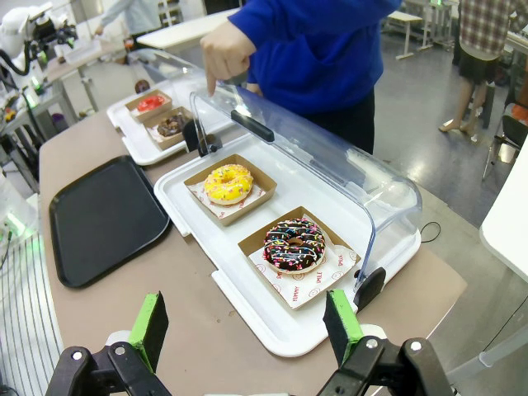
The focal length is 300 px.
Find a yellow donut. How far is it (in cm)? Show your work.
Location: (229, 183)
Opposite edges: (207, 195), (250, 174)
Size in the image = √((250 − 207)² + (195 − 174)²) = 48 px
Physical size ≈ 9.0 cm
Distance from the camera = focal length × physical size / size in the image = 300 × 9.0 / 48 = 56.2 cm
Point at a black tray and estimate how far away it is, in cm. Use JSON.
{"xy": [107, 216], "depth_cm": 58.1}
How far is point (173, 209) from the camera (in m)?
0.540
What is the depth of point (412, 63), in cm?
304.1
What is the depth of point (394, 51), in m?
3.319
